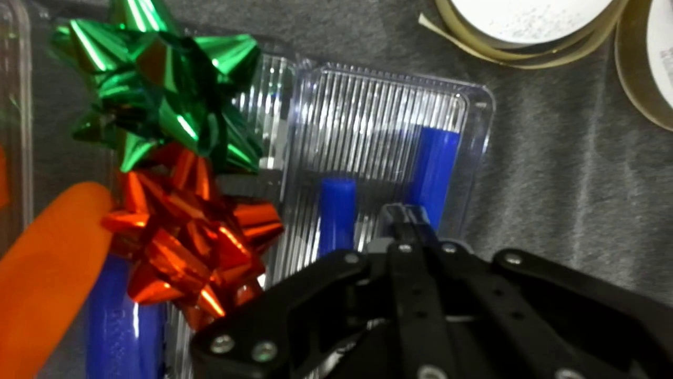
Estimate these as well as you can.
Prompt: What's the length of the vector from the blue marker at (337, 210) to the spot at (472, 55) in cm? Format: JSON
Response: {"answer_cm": 9.4}

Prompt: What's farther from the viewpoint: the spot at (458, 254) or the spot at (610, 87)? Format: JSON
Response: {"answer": "spot at (610, 87)"}

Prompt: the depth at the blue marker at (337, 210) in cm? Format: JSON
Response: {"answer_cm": 16.5}

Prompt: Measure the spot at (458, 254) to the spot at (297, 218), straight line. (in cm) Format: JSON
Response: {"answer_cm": 8.6}

